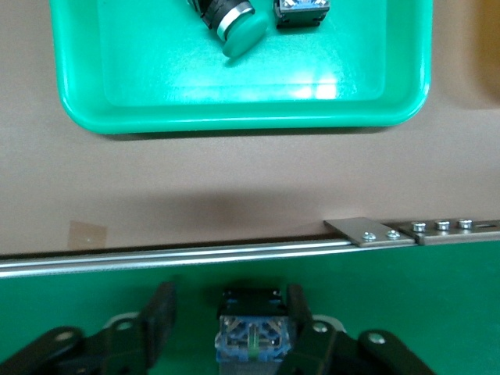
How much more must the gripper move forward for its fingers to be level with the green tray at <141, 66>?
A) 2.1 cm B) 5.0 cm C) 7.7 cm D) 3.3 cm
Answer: C) 7.7 cm
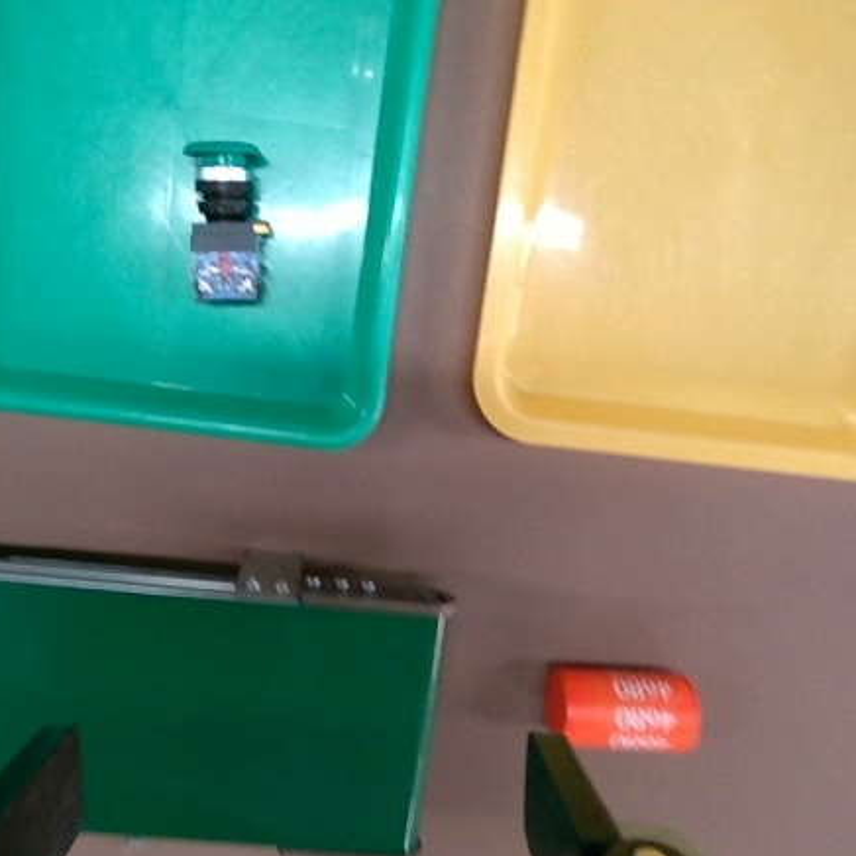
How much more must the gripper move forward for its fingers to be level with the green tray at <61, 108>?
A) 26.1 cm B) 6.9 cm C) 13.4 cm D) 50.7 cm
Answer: A) 26.1 cm
